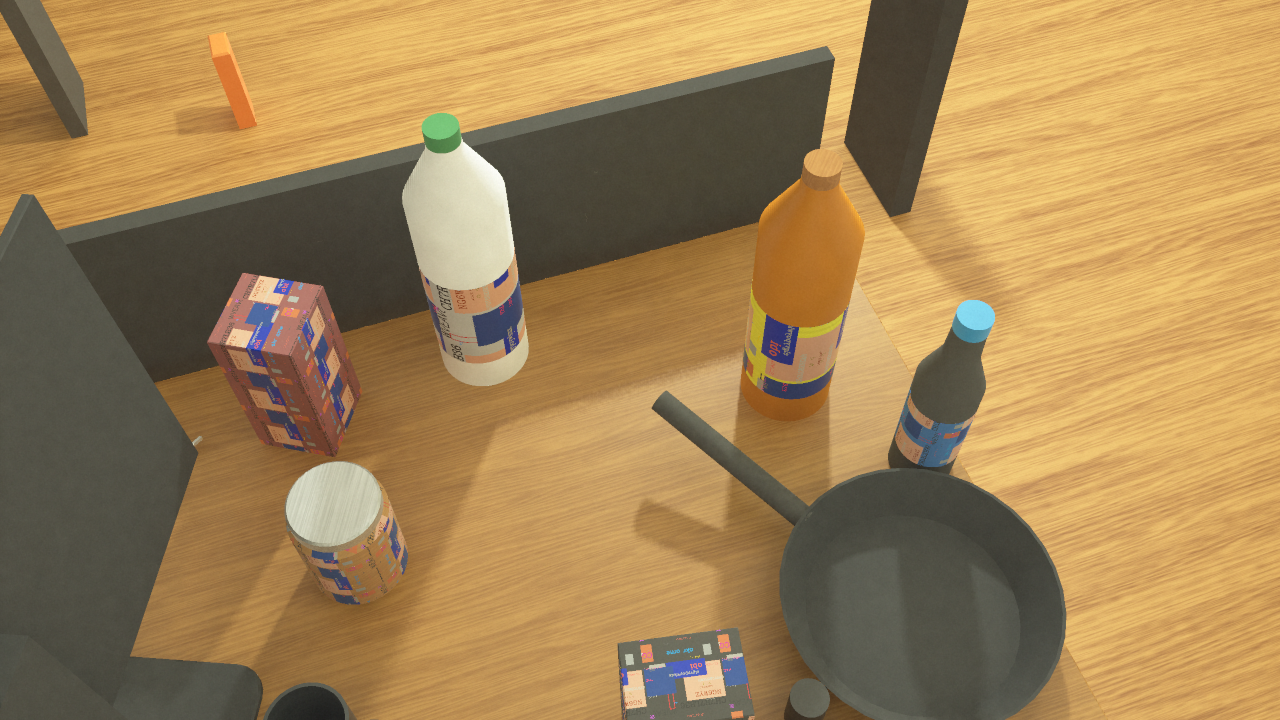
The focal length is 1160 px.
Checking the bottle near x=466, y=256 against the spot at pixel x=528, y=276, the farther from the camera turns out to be the spot at pixel x=528, y=276.
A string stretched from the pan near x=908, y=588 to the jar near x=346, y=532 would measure 48.7 centimetres.
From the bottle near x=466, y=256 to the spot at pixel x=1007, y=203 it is 175.1 centimetres.
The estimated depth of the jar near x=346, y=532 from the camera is 93.5 centimetres.
